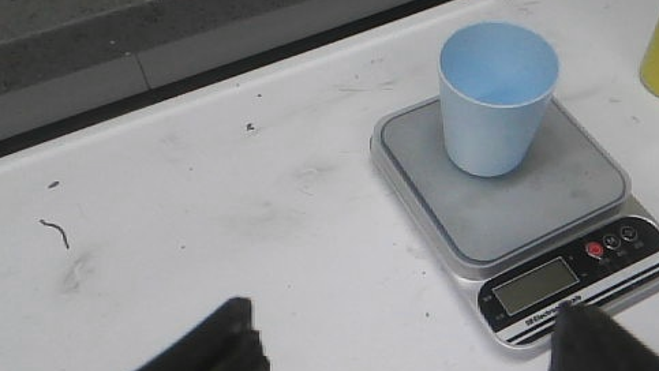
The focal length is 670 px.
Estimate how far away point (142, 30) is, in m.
0.488
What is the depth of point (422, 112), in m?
0.496
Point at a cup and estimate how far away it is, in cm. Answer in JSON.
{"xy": [498, 67], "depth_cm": 44.0}
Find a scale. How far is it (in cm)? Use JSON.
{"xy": [546, 235], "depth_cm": 43.7}
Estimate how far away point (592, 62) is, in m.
0.590
